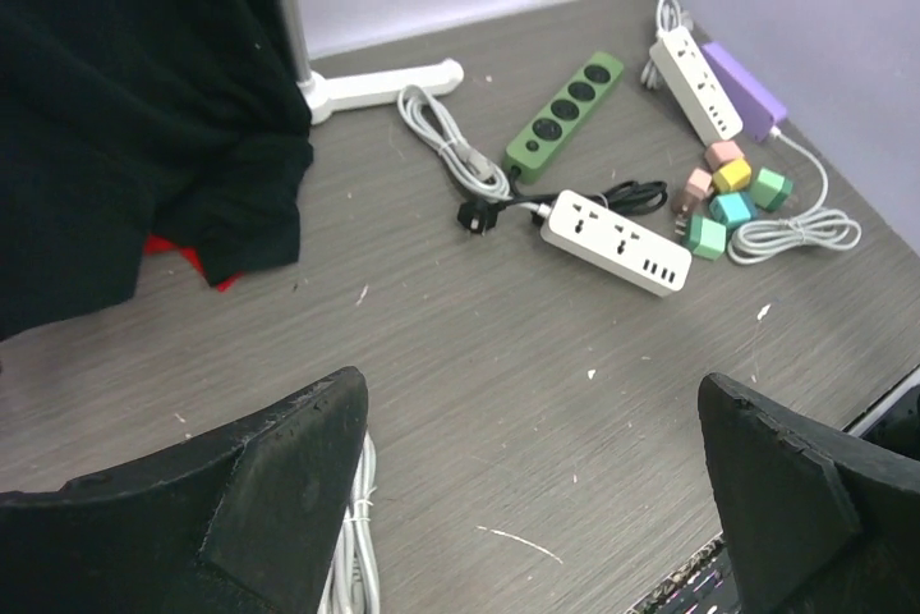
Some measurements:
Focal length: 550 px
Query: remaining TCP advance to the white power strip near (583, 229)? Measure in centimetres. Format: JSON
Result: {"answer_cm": 34.2}
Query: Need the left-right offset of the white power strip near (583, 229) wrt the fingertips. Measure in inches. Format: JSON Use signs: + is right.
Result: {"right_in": 1.8}
